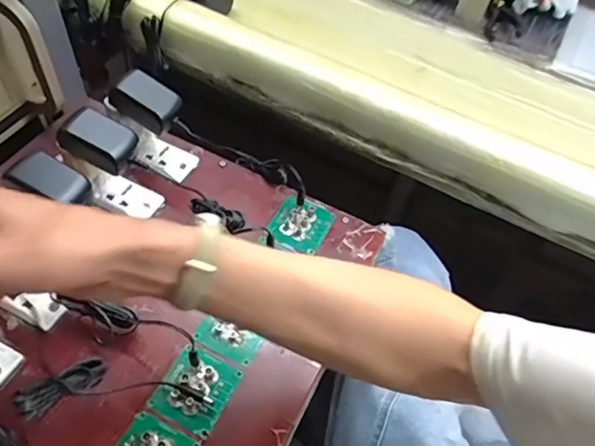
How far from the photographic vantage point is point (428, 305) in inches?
13.86

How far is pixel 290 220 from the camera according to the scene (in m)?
0.577

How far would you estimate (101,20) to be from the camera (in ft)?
2.386

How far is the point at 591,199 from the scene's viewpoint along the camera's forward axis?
555 millimetres

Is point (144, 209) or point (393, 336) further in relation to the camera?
point (144, 209)

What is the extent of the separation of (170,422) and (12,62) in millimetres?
430

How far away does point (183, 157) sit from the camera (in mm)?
618

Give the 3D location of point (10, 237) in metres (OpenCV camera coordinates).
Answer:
(-0.159, 0.008, 0.284)

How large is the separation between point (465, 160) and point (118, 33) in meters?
0.518

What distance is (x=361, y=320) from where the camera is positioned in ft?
1.112

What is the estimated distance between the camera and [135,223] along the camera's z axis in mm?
304

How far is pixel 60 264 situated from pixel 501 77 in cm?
63.9

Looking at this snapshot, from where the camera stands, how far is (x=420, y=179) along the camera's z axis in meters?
0.637

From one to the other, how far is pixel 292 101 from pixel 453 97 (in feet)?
0.697

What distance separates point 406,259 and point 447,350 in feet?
0.945

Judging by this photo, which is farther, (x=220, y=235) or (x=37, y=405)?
(x=37, y=405)

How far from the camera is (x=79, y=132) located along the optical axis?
0.494 meters

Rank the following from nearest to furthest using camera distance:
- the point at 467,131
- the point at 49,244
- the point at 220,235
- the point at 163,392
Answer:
the point at 49,244 → the point at 220,235 → the point at 163,392 → the point at 467,131

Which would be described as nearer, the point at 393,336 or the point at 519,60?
the point at 393,336

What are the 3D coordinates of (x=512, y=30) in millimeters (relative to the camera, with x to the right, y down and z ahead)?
(342, -305, 803)

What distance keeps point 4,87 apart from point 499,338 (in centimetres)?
57.3

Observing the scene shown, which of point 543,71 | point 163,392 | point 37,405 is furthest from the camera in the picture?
point 543,71

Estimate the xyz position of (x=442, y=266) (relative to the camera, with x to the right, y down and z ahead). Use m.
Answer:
(0.188, 0.056, 0.658)
